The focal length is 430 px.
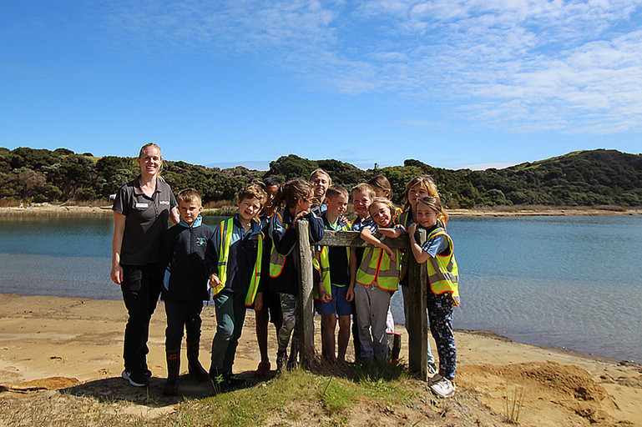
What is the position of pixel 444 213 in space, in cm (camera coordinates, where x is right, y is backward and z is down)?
(122, -427, 0)

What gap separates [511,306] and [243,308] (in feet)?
28.3

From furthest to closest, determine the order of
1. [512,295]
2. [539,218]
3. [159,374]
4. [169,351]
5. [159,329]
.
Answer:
[539,218], [512,295], [159,329], [159,374], [169,351]

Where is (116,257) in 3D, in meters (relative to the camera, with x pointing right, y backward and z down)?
(-1.77, -3.75, 0.38)

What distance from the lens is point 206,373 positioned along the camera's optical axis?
434cm

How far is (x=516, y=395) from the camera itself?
4762 mm

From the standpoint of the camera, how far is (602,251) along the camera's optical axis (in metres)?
21.7

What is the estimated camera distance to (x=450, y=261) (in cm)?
405

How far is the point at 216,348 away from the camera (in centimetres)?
385

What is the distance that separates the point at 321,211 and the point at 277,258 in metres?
0.68

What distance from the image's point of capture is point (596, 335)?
27.4 ft

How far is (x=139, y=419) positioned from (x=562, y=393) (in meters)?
4.50

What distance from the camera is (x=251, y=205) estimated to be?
396 centimetres

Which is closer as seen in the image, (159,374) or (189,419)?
(189,419)

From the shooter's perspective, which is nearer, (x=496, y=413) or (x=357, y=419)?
(x=357, y=419)

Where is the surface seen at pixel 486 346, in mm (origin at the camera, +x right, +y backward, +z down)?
(2728, -7152, 2198)

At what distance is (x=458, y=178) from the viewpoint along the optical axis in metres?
72.6

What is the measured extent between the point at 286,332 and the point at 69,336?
4.46 metres

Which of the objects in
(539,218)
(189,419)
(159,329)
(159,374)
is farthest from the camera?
(539,218)

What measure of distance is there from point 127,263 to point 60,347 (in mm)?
3134

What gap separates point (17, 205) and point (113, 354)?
40907 mm

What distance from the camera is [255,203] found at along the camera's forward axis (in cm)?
398
